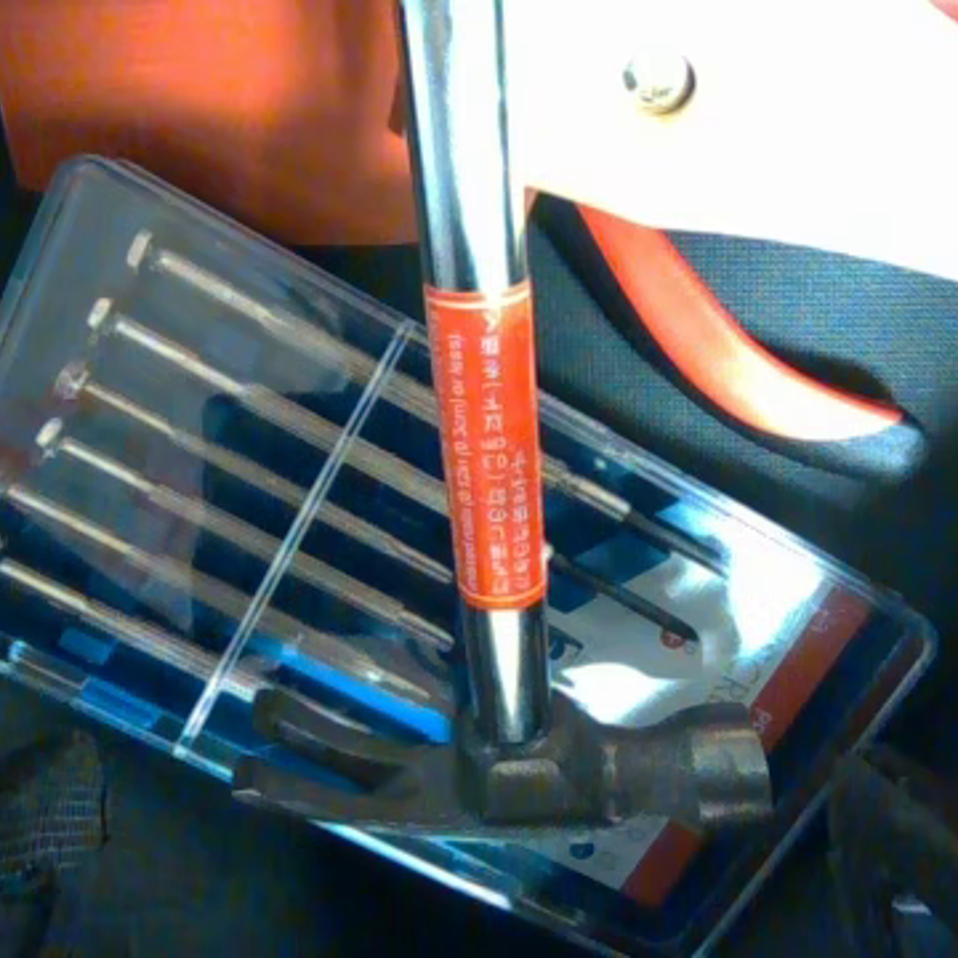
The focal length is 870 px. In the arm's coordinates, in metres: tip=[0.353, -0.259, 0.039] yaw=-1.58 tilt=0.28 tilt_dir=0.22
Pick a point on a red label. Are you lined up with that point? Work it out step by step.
Red label: at (480, 323)
Going straight down, the gripper lands at: (463, 785)
Offset right in the image ≈ 0.002 m
Offset up in the image ≈ 0.050 m
Image right, in the arm's axes = (cos(yaw), sin(yaw)) = (cos(-1.58), sin(-1.58)) = (-0.009, -1.000)
Image up, in the arm's axes = (-sin(yaw), cos(yaw)) = (1.000, -0.009)
Move = offset right * image right + offset up * image up = 0.002 * (-0.009, -1.000) + 0.050 * (1.000, -0.009) = (0.050, -0.002) m
Target = tip + move = (0.353, -0.259) + (0.050, -0.002) = (0.403, -0.261) m
Length of the move = sqrt(0.050^2 + (-0.002)^2) = 0.050 m
Lined up (within 0.02 m)? 0.050 >= 0.02, so no
